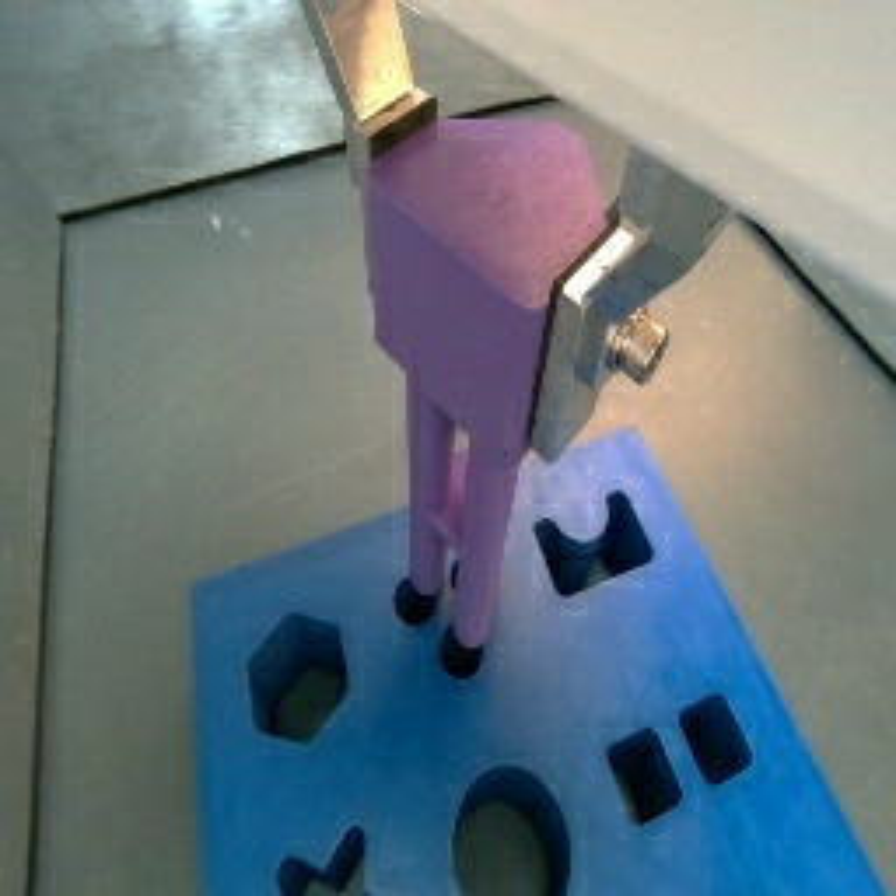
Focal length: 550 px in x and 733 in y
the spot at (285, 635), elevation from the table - 1.6 inches
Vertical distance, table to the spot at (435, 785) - 1.9 inches
